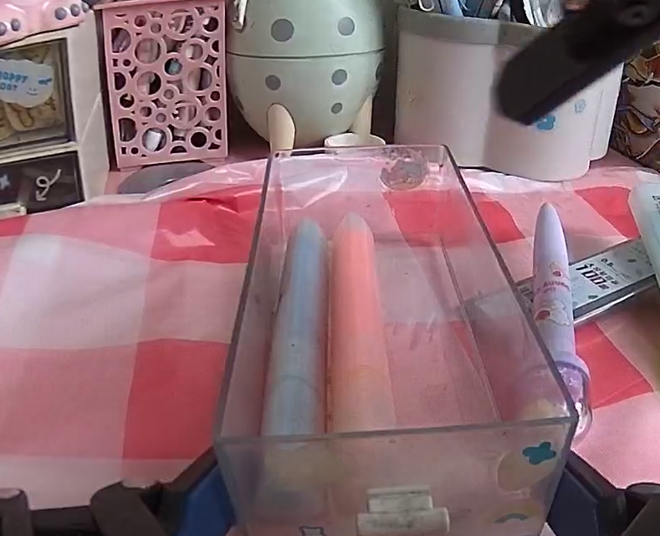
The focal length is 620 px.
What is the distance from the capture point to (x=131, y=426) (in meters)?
0.171

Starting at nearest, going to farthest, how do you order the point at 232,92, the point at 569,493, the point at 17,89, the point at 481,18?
the point at 569,493 < the point at 17,89 < the point at 481,18 < the point at 232,92

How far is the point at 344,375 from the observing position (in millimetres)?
171

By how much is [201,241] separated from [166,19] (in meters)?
0.139

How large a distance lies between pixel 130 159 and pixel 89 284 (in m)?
0.144

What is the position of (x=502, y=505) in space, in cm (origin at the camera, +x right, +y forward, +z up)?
(3.5, 11.8, -4.9)

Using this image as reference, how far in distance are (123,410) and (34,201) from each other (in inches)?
5.00

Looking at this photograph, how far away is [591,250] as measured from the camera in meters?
0.272

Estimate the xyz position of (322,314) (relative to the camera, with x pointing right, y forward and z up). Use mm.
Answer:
(-2, 201, -15)

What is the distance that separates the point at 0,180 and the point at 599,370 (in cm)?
25.3

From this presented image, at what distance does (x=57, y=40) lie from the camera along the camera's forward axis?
225mm

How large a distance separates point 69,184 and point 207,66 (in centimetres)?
11.8

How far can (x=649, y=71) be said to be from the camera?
1.236 feet

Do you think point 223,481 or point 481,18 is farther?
point 481,18

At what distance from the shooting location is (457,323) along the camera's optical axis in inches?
8.67

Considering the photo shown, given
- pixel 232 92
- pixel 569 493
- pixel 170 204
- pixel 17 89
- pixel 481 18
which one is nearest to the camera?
pixel 569 493

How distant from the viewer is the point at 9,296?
0.211m

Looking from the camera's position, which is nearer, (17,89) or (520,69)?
(520,69)

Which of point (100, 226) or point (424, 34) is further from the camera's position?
point (424, 34)

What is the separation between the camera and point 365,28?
32.5 cm

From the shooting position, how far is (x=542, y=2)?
0.311m

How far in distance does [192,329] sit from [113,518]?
134 mm

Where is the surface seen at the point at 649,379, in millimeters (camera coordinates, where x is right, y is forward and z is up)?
(110, 192, -37)
